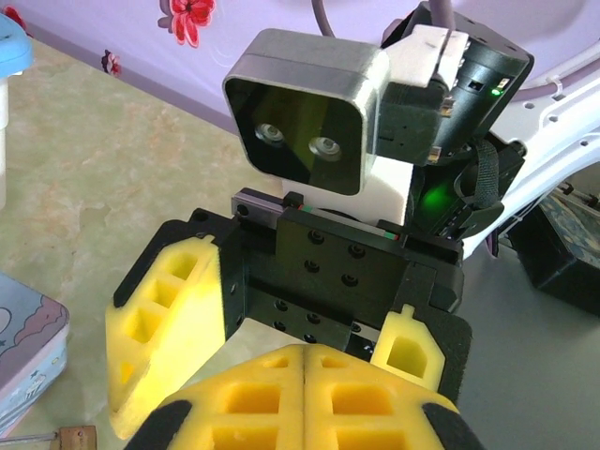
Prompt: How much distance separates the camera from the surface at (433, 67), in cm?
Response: Approx. 9.9 centimetres

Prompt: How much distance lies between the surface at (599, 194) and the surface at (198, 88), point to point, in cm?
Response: Approx. 124.3 centimetres

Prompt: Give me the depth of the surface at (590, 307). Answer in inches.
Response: Approx. 27.6 inches

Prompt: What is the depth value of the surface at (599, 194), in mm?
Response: Approx. 1155 millimetres

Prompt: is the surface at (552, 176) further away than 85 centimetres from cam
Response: No

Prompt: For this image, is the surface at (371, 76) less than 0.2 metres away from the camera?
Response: Yes

